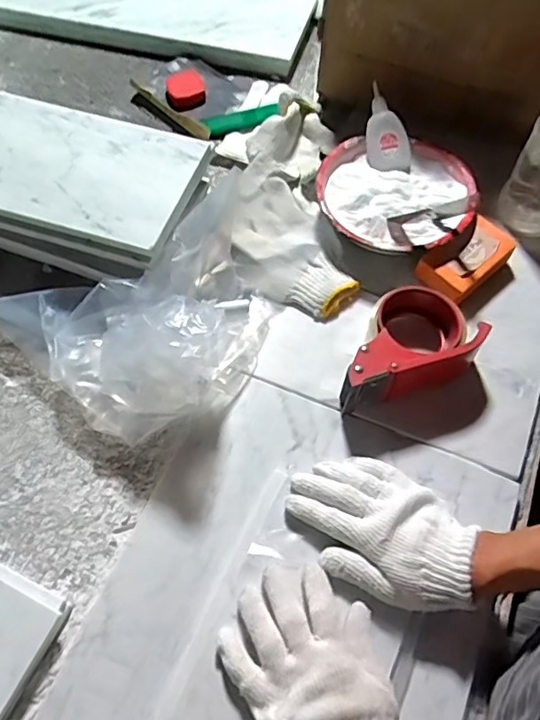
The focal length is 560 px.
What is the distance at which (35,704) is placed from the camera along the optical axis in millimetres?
440

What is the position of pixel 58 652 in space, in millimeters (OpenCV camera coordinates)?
(-178, 245, 459)

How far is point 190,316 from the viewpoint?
1.534 ft

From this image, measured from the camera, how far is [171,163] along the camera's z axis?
590 mm

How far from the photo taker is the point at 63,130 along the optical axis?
618 millimetres

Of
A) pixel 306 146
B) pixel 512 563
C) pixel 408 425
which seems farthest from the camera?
pixel 306 146

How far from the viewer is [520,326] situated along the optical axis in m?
0.587

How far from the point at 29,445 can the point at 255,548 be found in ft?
0.805

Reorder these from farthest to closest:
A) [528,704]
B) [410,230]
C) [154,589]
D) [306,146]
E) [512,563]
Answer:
1. [306,146]
2. [410,230]
3. [154,589]
4. [512,563]
5. [528,704]

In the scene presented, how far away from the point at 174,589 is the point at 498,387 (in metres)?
0.361

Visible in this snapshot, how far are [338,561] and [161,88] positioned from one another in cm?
68.1

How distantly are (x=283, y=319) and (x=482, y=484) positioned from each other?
0.253 m

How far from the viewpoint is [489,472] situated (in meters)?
0.517

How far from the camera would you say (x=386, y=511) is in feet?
1.493

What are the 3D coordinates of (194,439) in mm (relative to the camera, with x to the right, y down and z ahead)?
(-73, 77, 541)

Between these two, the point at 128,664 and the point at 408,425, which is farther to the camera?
the point at 408,425

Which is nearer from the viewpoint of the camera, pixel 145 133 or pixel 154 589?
pixel 154 589

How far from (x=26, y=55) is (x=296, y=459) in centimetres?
73.3

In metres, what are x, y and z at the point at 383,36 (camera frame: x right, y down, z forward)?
(0.133, -0.377, 0.667)

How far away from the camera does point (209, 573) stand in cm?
47.0

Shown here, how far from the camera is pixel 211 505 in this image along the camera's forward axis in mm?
506

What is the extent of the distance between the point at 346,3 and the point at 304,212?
0.256 metres
